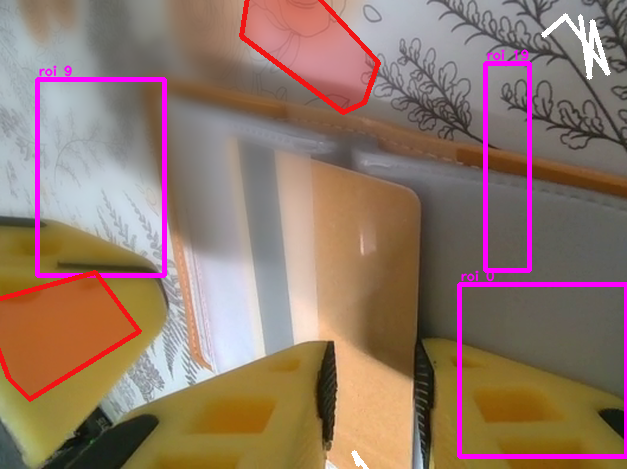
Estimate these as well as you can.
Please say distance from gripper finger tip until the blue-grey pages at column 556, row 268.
43 mm
